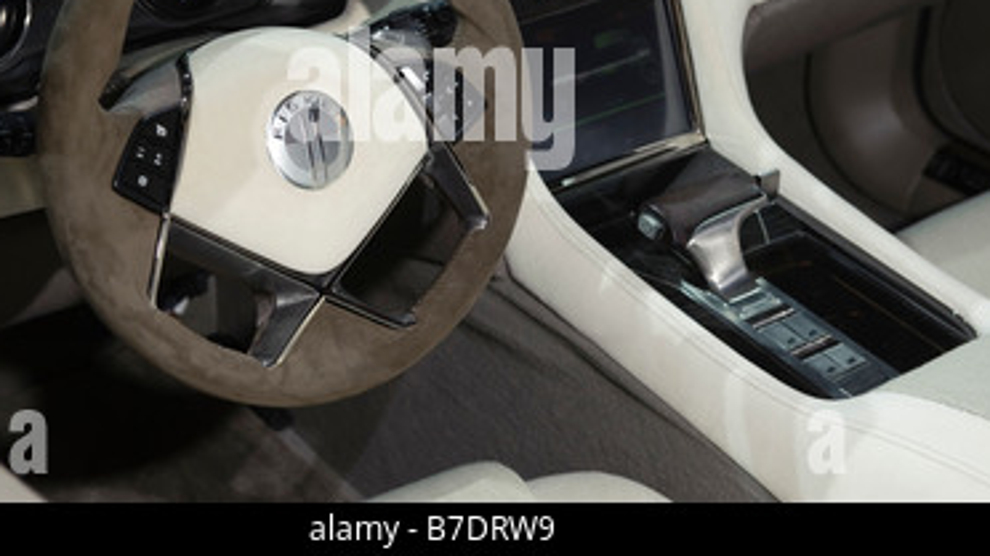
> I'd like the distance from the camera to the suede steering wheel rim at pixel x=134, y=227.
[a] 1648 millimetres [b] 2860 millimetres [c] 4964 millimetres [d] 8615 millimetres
a
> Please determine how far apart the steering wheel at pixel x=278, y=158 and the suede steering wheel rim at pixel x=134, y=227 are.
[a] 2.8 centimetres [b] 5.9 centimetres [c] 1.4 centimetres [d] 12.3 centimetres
d
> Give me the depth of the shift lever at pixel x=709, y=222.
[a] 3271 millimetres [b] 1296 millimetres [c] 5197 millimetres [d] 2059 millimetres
d
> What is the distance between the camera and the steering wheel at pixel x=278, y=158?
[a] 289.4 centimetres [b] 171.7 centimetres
b
